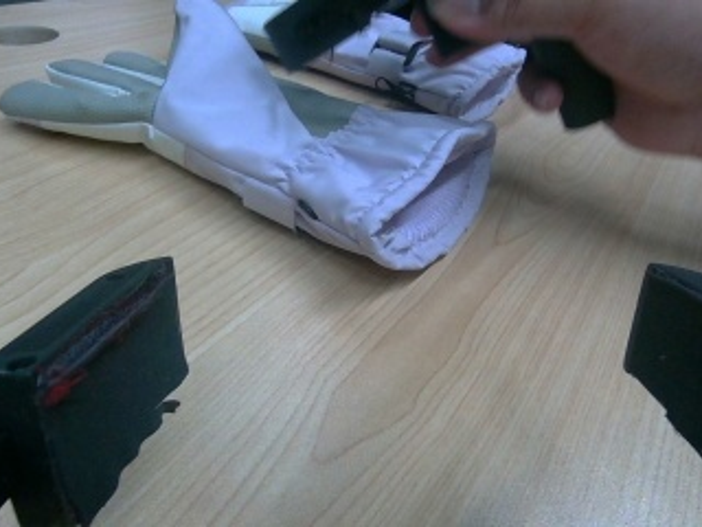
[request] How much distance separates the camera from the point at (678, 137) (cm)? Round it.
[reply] 18 cm
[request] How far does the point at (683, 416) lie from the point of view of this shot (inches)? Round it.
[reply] 3 in
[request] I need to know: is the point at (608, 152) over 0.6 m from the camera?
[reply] No
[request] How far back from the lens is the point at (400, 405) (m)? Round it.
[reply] 0.15 m
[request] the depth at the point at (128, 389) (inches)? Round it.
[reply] 3 in
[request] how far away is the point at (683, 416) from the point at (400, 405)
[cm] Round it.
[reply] 8 cm
